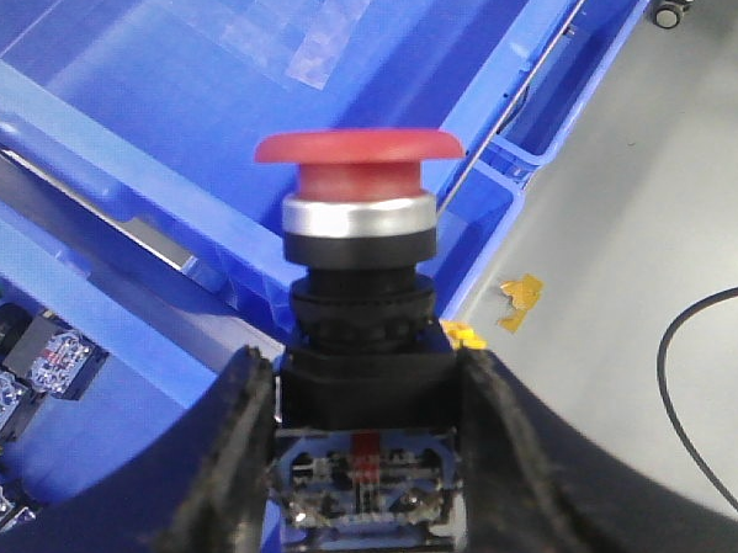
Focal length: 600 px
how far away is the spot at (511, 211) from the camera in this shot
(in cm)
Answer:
That's 85.4cm.
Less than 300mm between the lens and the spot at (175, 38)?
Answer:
No
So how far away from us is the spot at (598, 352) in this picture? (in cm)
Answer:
117.5cm.
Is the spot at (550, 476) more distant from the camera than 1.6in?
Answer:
Yes
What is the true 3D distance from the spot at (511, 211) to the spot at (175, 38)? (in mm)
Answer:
548mm
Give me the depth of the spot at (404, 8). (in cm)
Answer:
It's roughly 47.3cm from the lens.
